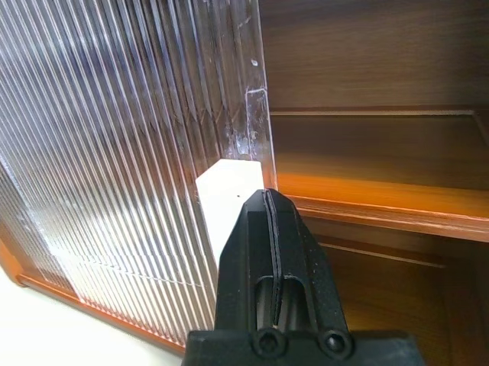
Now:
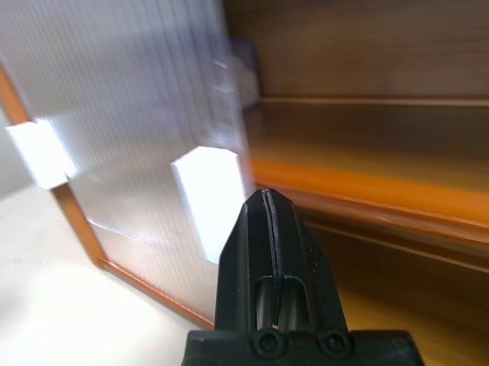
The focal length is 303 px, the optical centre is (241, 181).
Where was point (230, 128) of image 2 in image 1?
moved
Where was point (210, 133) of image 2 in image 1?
moved
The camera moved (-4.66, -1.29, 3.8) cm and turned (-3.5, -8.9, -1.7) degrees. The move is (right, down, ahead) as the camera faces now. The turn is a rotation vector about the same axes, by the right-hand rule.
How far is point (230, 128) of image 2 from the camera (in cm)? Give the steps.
Same point in image 1: it moved, so can't triangulate
Estimated depth: about 14.9 cm
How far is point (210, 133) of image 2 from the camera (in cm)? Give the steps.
Same point in image 1: it moved, so can't triangulate
Estimated depth: about 15.9 cm
